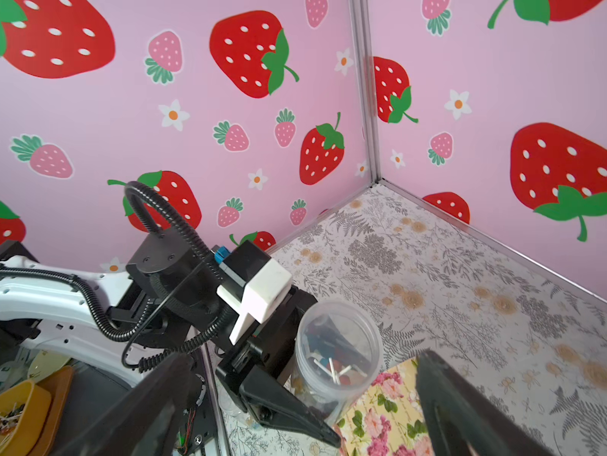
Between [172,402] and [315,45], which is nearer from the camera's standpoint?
[172,402]

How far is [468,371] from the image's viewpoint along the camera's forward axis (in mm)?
473

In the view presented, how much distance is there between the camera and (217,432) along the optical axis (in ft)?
1.689

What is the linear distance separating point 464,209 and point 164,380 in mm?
786

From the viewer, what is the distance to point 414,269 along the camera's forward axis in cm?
64.4

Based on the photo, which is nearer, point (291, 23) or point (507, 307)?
point (507, 307)

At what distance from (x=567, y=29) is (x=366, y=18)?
436mm

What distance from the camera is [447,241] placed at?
2.211ft

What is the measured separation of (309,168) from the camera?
0.823 m

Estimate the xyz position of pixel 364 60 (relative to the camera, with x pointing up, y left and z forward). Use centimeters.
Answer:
(44.2, -17.1, 71.5)

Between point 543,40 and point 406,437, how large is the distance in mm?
637

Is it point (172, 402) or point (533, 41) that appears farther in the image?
point (533, 41)

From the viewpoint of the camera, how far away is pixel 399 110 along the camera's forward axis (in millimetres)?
726

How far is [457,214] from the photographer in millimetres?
722

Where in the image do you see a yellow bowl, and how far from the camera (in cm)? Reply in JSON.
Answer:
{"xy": [24, 395], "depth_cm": 64.0}

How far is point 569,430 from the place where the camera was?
0.391m

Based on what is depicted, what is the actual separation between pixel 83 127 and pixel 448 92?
0.787 metres

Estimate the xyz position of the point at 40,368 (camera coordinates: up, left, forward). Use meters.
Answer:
(-0.381, 0.766, 0.736)
